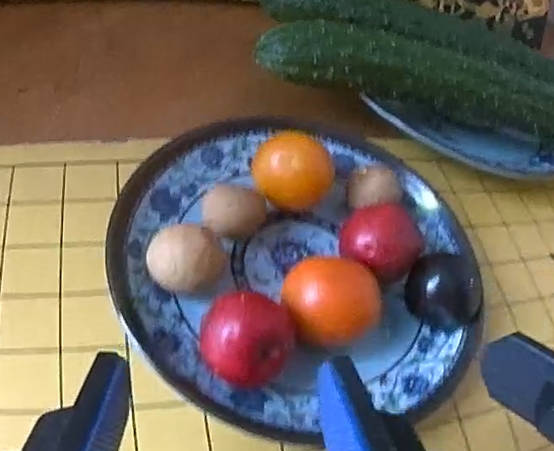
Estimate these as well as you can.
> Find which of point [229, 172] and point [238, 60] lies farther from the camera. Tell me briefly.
Ranking point [229, 172] and point [238, 60] by depth, the farther comes out as point [238, 60].
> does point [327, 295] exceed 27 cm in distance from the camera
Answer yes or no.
no
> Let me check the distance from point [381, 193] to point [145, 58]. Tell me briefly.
A string stretched from point [381, 193] to point [145, 58] would measure 16.2 cm.
